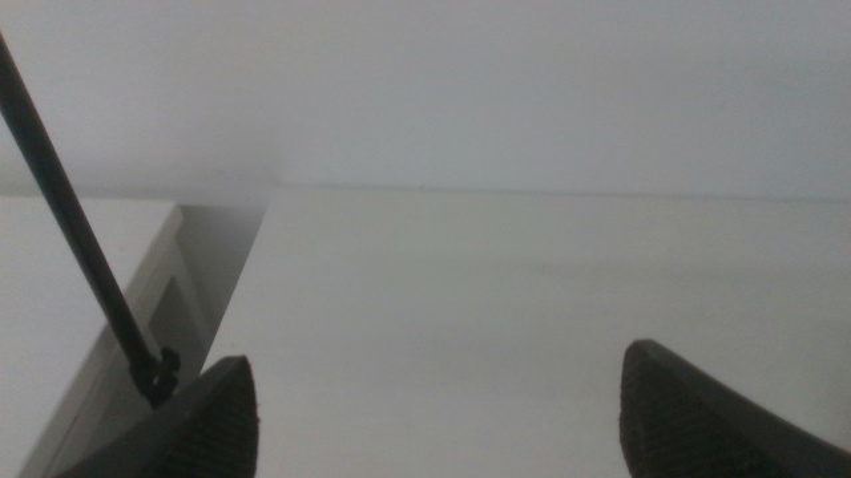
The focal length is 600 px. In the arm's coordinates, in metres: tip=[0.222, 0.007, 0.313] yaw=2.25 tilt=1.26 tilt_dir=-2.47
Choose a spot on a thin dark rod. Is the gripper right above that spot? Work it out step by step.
Thin dark rod: pixel (80, 239)
Going straight down, the gripper lands: below the image
Gap right in the image: about -0.252 m
Gap up in the image: about 0.269 m
Image right, in the arm's axes = (cos(yaw), sin(yaw)) = (cos(2.25), sin(2.25)) = (-0.628, 0.778)
Image up, in the arm's axes = (-sin(yaw), cos(yaw)) = (-0.778, -0.628)
Move = gap right * image right + gap up * image up = -0.252 * (-0.628, 0.778) + 0.269 * (-0.778, -0.628) = (-0.051, -0.365) m
New position = tip + move = (0.222, 0.007) + (-0.051, -0.365) = (0.171, -0.358) m
Length of the move = sqrt((-0.051)^2 + (-0.365)^2) = 0.369 m
Lined up (within 0.02 m)? 0.369 >= 0.02, so no
